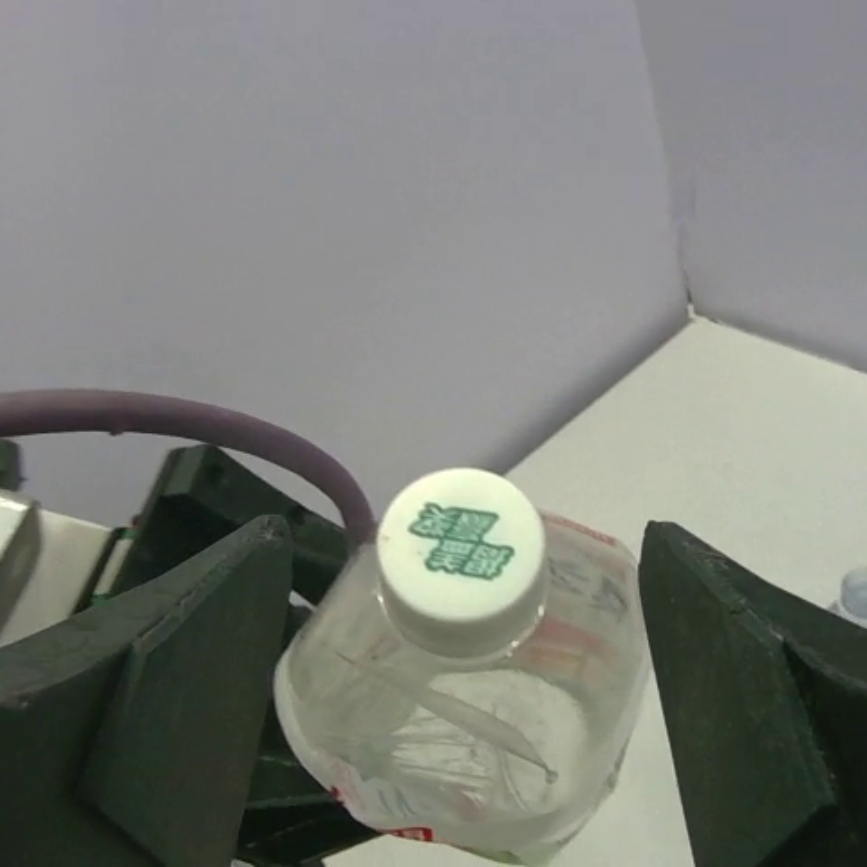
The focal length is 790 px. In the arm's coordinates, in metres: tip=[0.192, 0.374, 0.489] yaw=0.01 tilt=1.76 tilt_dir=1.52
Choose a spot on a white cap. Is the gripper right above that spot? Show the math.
White cap: at (459, 528)
Where the gripper would land: (462, 528)
Offset right in the picture ≈ 0.003 m
Offset up in the picture ≈ -0.009 m
Picture right, in the arm's axes = (cos(yaw), sin(yaw)) = (cos(0.01), sin(0.01)) = (1.000, 0.010)
Picture up, in the arm's axes = (-sin(yaw), cos(yaw)) = (-0.010, 1.000)
Move = offset right × picture right + offset up × picture up = 0.003 × (1.000, 0.010) + (-0.009) × (-0.010, 1.000) = (0.003, -0.009) m
Goal = tip + move = (0.192, 0.374) + (0.003, -0.009) = (0.195, 0.365) m
Distance to move = √(0.003² + (-0.009)²) = 0.009 m
Lined up (within 0.02 m)? 0.009 < 0.02, so yes
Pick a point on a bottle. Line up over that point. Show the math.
Bottle: at (459, 681)
Where the gripper would land: (462, 528)
Offset right in the picture ≈ -0.008 m
Offset up in the picture ≈ -0.016 m
Picture right, in the arm's axes = (cos(yaw), sin(yaw)) = (cos(0.01), sin(0.01)) = (1.000, 0.010)
Picture up, in the arm's axes = (-sin(yaw), cos(yaw)) = (-0.010, 1.000)
Move = offset right × picture right + offset up × picture up = -0.008 × (1.000, 0.010) + (-0.016) × (-0.010, 1.000) = (-0.008, -0.016) m
Goal = tip + move = (0.192, 0.374) + (-0.008, -0.016) = (0.184, 0.358) m
Distance to move = √((-0.008)² + (-0.016)²) = 0.018 m
Lined up before the move (within 0.02 m)? 0.018 < 0.02, so yes
